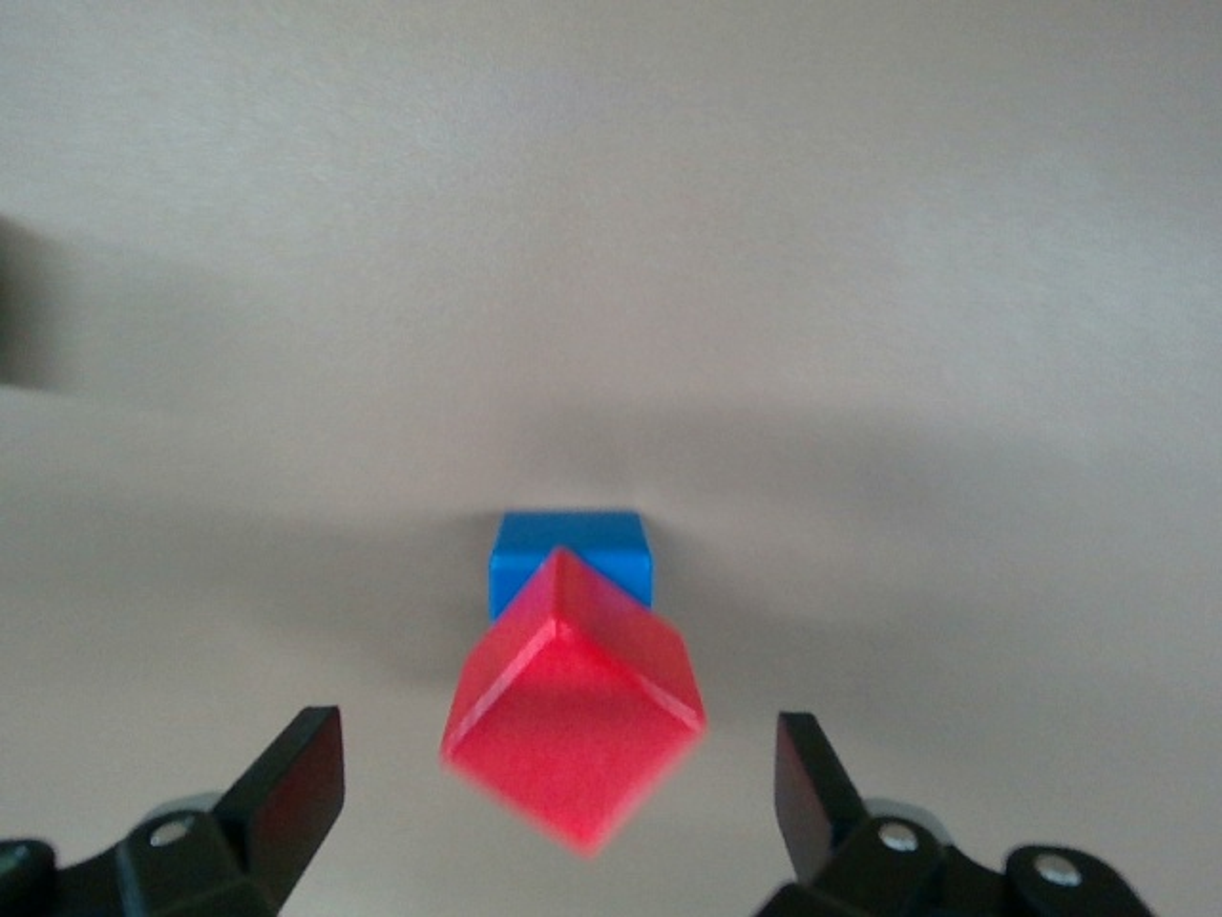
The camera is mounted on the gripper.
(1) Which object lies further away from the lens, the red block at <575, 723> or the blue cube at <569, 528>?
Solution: the blue cube
